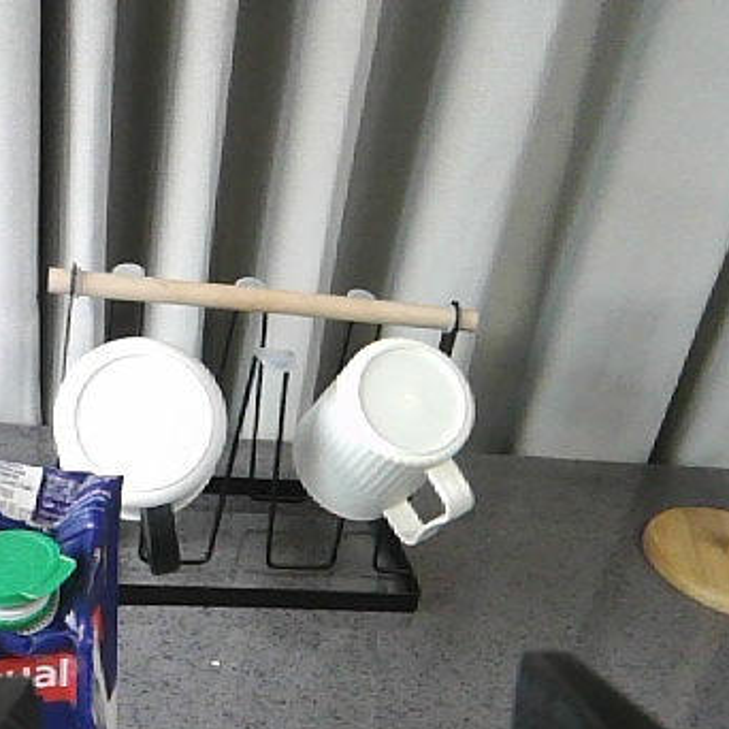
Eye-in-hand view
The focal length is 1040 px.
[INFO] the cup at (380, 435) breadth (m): 0.101
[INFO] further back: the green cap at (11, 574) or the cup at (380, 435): cup
